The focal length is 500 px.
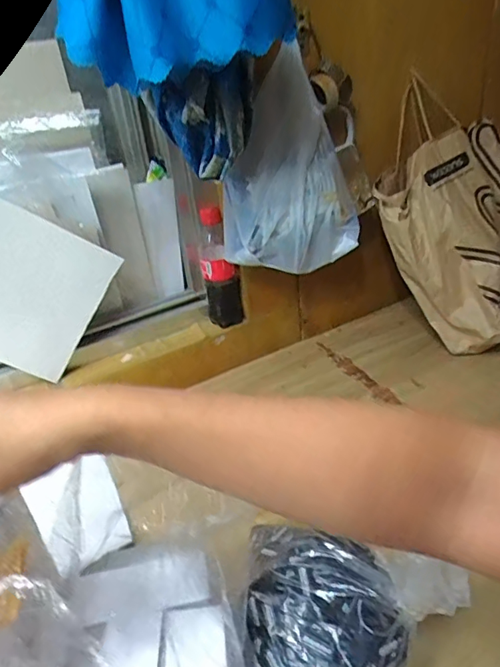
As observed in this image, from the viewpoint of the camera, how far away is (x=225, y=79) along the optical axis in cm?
52.3

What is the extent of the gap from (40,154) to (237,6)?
1.058 ft

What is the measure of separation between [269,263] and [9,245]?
345mm

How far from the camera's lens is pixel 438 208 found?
2.433ft

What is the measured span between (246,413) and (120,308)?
56.7cm

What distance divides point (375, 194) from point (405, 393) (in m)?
0.300

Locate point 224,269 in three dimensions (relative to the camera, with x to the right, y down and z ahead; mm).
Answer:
(-39, -96, 752)

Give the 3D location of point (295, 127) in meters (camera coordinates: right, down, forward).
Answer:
(0.058, -0.264, 0.640)

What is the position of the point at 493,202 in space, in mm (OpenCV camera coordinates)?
(384, -206, 788)

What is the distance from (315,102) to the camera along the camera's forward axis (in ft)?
2.186

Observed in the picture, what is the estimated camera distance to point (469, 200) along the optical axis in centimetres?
76.0

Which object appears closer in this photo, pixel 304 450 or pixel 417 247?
pixel 304 450

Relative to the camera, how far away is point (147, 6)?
41.9cm

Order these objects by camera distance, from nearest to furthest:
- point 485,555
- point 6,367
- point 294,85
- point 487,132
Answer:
point 485,555 < point 294,85 < point 6,367 < point 487,132

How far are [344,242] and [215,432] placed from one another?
1.738ft

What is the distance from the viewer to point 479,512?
23.3cm

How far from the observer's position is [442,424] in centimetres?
25.5

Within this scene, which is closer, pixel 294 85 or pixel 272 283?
pixel 294 85

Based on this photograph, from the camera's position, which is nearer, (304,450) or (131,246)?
(304,450)

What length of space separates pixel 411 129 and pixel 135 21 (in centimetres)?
53.5

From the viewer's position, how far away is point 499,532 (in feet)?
0.750

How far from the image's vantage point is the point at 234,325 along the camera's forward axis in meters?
0.808

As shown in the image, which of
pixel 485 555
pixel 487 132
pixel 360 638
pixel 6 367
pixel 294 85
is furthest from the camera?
pixel 487 132
